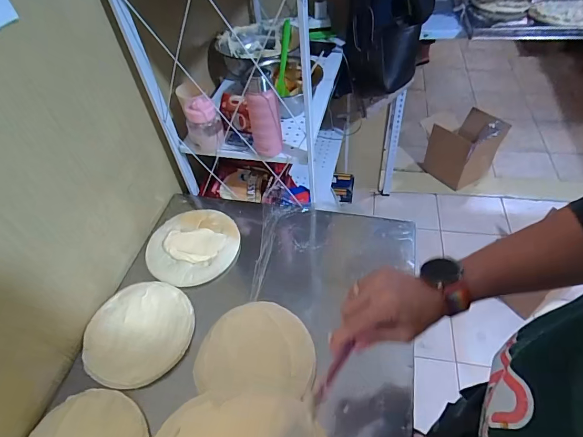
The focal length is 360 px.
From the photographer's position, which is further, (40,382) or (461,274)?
(40,382)

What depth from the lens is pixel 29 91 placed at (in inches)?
20.23

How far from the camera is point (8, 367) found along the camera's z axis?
0.571m

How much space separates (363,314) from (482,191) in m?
1.688

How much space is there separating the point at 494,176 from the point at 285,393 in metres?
1.678

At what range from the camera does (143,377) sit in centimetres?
62.6

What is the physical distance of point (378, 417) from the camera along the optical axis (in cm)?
57.4

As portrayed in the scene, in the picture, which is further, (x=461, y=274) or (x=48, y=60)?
(x=48, y=60)

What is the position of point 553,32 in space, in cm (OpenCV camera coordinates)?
(79.2, -56.2, 110.4)

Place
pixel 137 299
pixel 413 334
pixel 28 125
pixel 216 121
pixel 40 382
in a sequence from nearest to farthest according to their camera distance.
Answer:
pixel 413 334 → pixel 28 125 → pixel 40 382 → pixel 137 299 → pixel 216 121

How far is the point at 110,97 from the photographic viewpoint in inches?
26.47

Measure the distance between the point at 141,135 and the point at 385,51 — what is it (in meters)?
0.718

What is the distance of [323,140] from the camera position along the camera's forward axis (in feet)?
4.742

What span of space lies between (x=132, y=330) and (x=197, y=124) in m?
0.446

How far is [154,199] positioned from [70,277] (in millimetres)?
285

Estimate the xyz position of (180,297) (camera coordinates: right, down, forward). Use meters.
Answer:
(-0.220, 0.157, 0.723)

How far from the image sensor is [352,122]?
58.84 inches

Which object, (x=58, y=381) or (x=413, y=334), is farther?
(x=58, y=381)

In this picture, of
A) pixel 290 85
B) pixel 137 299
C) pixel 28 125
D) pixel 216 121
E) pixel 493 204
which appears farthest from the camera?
pixel 493 204

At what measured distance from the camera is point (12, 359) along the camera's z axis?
1.894 feet

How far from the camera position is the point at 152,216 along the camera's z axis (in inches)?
34.78

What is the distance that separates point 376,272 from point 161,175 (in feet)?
2.180

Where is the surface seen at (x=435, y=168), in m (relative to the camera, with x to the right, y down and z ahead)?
(0.709, -0.248, 1.803)
